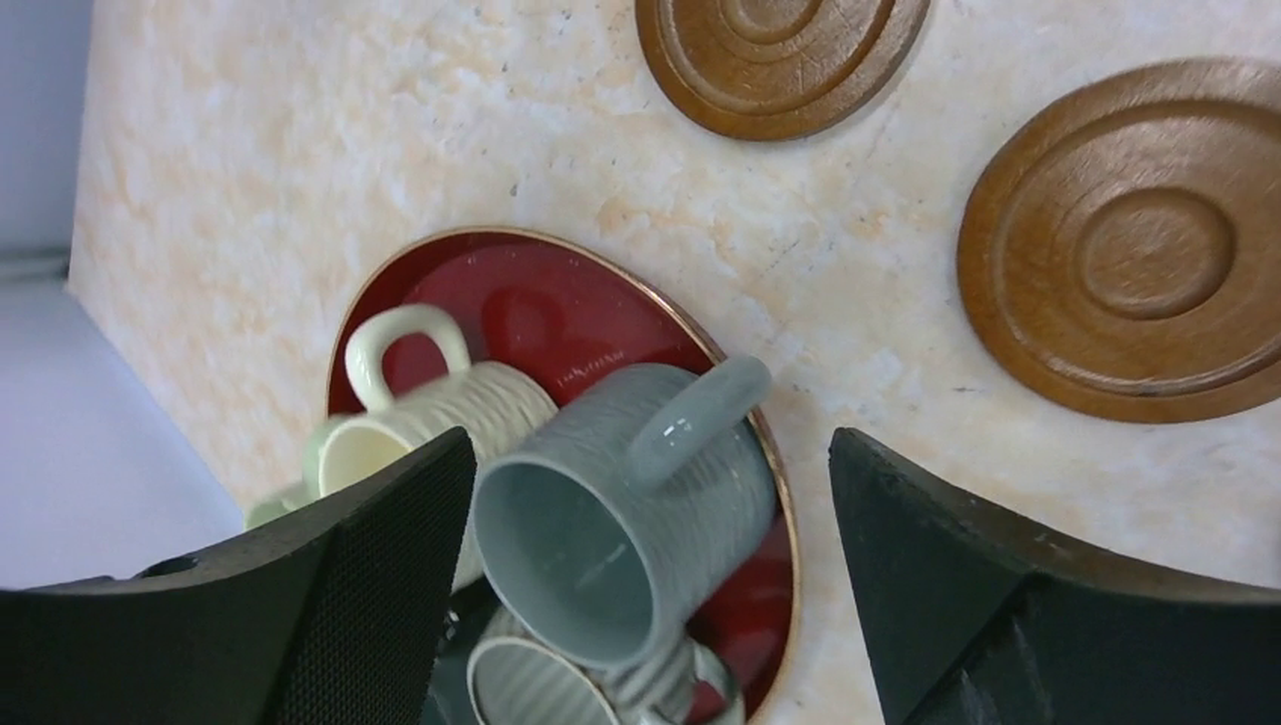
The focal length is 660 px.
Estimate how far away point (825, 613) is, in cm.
29.5
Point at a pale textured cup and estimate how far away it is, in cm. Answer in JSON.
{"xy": [530, 687], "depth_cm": 32.6}
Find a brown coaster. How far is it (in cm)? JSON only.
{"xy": [1118, 252], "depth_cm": 20.4}
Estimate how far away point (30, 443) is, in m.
0.52
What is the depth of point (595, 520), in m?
0.30
